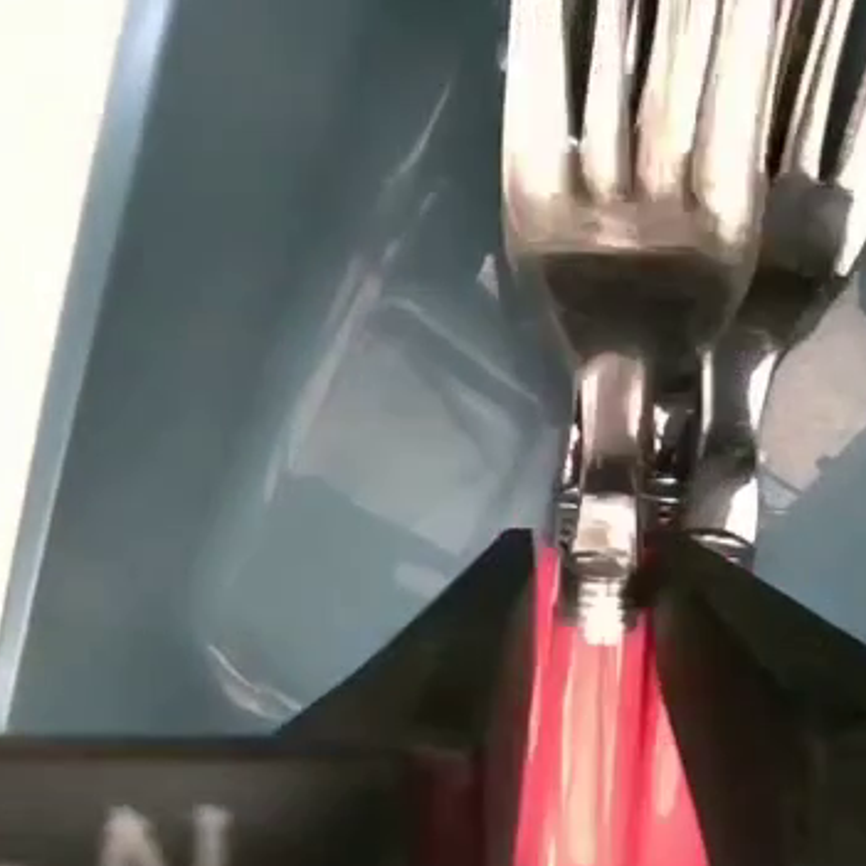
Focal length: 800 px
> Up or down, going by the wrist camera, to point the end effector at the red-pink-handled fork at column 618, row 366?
In the picture, up.
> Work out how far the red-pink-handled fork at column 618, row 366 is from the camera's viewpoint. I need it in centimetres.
The red-pink-handled fork at column 618, row 366 sits about 9.5 cm away.
